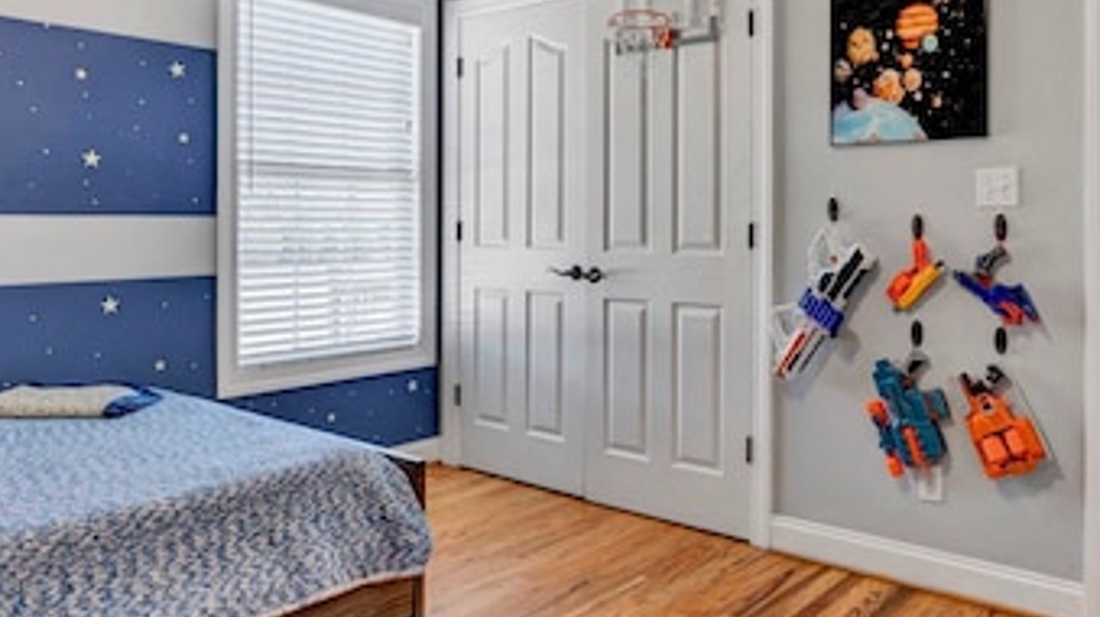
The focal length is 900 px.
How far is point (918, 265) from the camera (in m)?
2.71
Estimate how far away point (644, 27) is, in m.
3.37
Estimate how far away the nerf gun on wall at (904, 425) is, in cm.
270.1
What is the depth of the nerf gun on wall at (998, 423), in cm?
253.3
